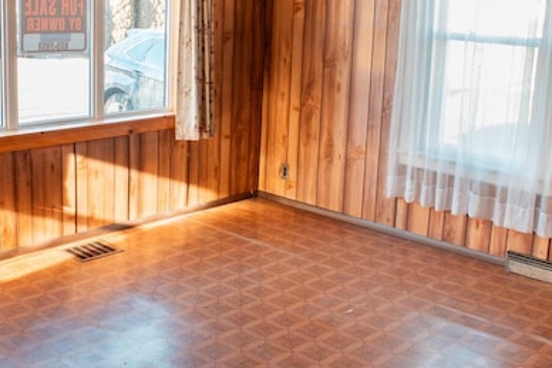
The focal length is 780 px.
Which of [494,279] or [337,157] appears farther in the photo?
[337,157]

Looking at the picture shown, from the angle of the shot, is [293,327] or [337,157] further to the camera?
[337,157]

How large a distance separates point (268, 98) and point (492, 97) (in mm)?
1894

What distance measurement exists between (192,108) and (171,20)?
0.63 m

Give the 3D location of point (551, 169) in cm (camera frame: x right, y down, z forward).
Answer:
(155, -8, 452)

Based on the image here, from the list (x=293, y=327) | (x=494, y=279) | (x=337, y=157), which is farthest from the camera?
(x=337, y=157)

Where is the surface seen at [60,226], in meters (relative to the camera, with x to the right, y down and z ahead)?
(-1.35, 0.27, 4.83)

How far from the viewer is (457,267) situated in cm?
490

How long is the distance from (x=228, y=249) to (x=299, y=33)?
175 centimetres

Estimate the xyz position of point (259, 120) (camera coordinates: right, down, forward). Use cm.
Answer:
(-13, -50, 607)

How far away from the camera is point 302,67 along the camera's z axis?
573 centimetres

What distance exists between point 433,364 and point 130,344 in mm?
1395

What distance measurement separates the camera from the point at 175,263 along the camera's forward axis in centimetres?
468

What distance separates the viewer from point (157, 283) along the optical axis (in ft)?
14.3

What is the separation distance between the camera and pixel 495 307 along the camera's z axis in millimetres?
4338

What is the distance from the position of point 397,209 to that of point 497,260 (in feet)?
2.45

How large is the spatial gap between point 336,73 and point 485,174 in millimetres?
1322

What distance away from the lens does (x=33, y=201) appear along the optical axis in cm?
464

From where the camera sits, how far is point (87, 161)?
16.0ft

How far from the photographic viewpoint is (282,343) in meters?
3.76

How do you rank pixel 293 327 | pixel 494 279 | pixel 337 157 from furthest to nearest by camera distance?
pixel 337 157
pixel 494 279
pixel 293 327

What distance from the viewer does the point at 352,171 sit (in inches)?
220
